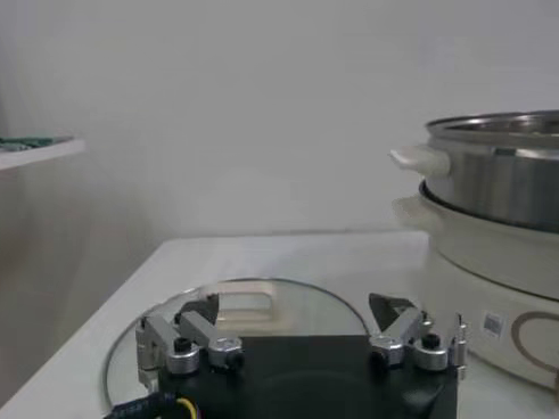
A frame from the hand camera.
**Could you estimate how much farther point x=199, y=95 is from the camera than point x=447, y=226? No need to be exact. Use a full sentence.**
The camera's distance to point x=199, y=95 is greater than its distance to point x=447, y=226 by 319 millimetres.

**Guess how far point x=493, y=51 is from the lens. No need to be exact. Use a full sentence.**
Point x=493, y=51 is at a depth of 625 millimetres.

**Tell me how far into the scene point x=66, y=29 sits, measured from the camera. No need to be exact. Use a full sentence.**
Point x=66, y=29 lies at roughly 665 millimetres from the camera.

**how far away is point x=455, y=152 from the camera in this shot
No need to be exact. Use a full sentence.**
Relative to the camera, point x=455, y=152 sits at a depth of 338 millimetres.

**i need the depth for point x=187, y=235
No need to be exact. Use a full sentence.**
In camera coordinates, point x=187, y=235 has a depth of 759 millimetres.

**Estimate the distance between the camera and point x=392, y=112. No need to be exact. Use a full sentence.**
From the lens, point x=392, y=112 is about 664 millimetres away.

